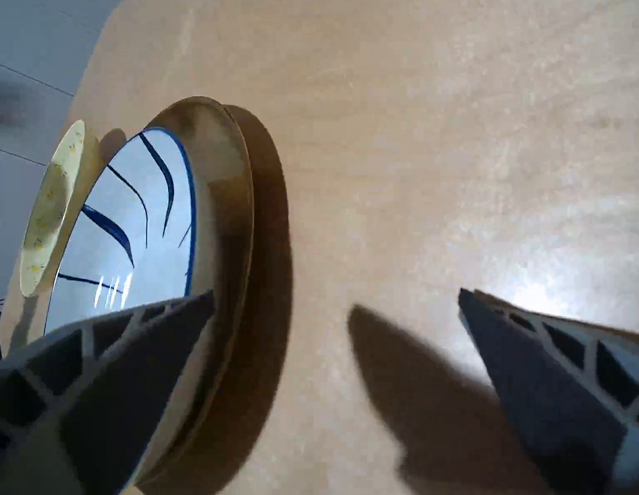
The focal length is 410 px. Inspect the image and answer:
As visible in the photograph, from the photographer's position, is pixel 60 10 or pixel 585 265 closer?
pixel 585 265

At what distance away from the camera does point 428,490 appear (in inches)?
4.64

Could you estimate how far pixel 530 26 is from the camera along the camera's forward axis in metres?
0.119

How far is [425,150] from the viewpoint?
140 millimetres

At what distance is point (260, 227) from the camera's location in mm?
198

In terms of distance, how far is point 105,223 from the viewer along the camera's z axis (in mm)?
279

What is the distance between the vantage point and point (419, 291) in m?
0.132

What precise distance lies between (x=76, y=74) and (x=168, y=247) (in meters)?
2.383

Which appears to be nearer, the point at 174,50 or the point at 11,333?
the point at 174,50

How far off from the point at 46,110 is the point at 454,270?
2.499 metres

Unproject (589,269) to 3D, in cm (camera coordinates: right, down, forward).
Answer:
(6.9, 0.7, 9.8)

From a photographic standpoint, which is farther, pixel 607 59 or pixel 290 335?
pixel 290 335

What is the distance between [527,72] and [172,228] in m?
0.200

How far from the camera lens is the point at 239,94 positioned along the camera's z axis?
9.53 inches

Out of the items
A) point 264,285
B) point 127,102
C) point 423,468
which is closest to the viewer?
point 423,468

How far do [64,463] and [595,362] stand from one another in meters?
0.096

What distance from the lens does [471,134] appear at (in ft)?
0.423

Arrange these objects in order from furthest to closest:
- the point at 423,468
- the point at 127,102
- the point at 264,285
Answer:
the point at 127,102
the point at 264,285
the point at 423,468

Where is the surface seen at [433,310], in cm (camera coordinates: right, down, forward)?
(3.5, 2.0, 12.8)

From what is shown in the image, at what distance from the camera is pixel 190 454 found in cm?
20.0

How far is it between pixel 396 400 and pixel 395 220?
2.32 inches

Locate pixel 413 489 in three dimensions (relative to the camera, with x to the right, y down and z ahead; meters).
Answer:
(0.027, 0.073, 0.121)

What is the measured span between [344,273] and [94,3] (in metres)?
2.621
